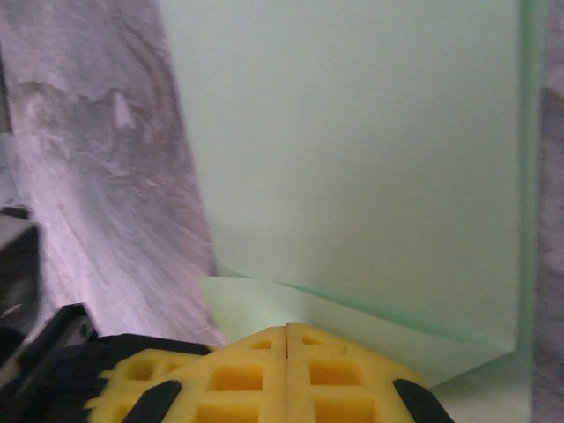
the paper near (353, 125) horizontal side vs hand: Right
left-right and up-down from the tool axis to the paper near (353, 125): 1.4 cm to the right / 5.7 cm up
